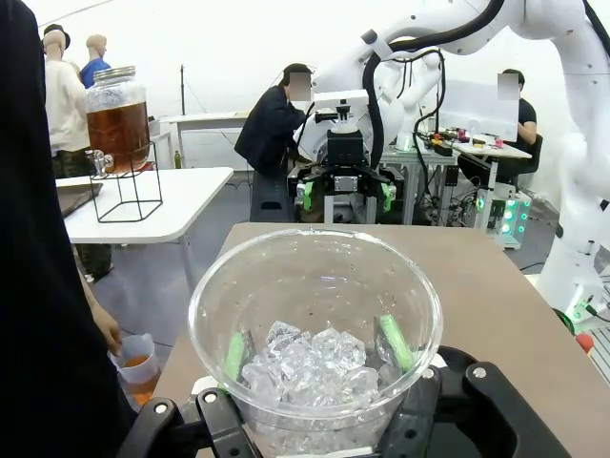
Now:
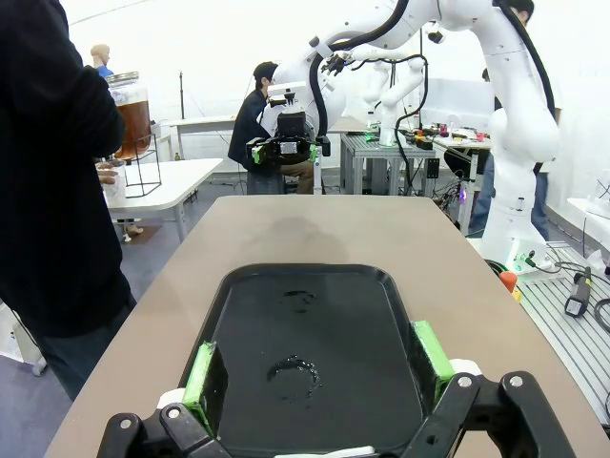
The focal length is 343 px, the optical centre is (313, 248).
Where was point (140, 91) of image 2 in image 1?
[137, 90]
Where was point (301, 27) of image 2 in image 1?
[310, 20]
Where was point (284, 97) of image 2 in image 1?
[335, 111]
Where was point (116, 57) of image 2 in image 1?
[114, 49]
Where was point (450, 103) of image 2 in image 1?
[468, 106]
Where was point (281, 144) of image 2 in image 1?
[336, 179]
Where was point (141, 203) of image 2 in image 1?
[140, 232]
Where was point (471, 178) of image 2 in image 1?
[490, 187]
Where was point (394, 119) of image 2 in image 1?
[412, 122]
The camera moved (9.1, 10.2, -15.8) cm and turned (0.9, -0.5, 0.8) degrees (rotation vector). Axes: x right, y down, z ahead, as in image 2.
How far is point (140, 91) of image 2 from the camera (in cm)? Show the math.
Same point in image 1: (137, 90)
Lens distortion: too large to triangulate
Depth ~ 83.9 cm
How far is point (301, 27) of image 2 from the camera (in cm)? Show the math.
Same point in image 1: (310, 20)
Lens distortion: too large to triangulate
Depth ~ 327.3 cm
